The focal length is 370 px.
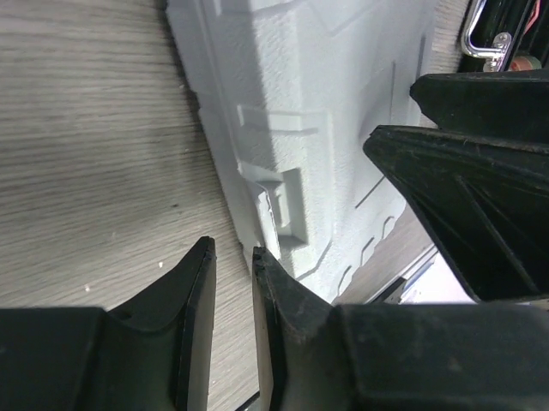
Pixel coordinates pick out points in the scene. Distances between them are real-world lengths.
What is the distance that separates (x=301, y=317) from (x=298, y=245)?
0.290 feet

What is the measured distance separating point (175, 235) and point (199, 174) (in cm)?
3.0

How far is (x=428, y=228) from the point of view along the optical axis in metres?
0.16

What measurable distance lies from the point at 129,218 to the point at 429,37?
15.7 cm

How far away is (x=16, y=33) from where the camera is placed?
9.0 centimetres

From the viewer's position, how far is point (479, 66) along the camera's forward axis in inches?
14.70

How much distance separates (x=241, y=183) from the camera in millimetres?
151

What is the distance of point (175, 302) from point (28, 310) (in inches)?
2.05

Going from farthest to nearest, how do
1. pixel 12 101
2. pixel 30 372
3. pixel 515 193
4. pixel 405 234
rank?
1. pixel 405 234
2. pixel 515 193
3. pixel 12 101
4. pixel 30 372

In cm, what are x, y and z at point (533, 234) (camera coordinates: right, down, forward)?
(8.9, 1.0, 13.6)

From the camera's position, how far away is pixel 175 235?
0.540 ft

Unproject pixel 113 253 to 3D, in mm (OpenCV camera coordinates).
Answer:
(-64, 19, 141)

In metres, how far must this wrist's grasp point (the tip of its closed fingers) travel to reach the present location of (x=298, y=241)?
0.03

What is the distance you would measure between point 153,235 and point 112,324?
12.2cm

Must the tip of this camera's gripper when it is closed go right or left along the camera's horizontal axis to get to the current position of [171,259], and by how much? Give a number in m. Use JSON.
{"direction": "left", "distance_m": 0.031}

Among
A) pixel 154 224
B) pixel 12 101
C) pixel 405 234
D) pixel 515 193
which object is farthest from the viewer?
pixel 405 234

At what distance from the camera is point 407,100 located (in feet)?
0.61

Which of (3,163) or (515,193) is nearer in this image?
(3,163)

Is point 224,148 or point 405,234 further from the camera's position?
point 405,234

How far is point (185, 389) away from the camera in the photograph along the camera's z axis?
6.7 centimetres

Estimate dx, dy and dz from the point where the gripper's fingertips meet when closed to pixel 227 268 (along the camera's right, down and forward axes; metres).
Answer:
(-0.010, 0.017, 0.059)

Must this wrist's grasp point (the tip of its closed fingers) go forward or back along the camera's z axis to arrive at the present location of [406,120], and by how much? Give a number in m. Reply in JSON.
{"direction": "forward", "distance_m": 0.047}

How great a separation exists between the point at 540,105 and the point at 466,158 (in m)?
0.05

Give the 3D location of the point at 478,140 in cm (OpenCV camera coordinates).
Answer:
(7.1, -2.3, 13.6)

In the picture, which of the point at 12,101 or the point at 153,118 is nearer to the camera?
the point at 12,101

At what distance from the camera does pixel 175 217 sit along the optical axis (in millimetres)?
160

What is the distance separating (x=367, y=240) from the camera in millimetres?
222
